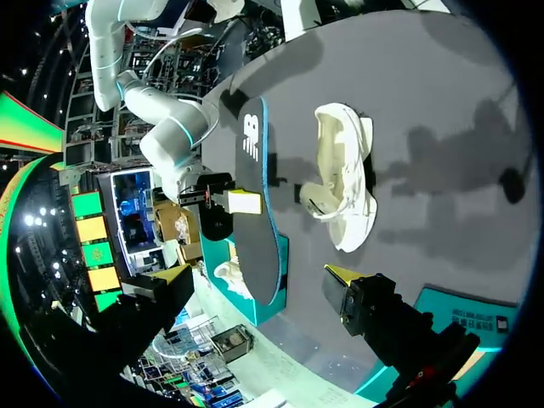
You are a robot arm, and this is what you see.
### Which is closer: the surface at (331, 337), the surface at (121, 212)?
The surface at (331, 337)

### Which is closer: the surface at (239, 105), the surface at (389, 167)?
The surface at (389, 167)

### Which is closer: the surface at (200, 187), the surface at (191, 65)?
The surface at (200, 187)

### Find the depth of the surface at (150, 246).
5350 millimeters

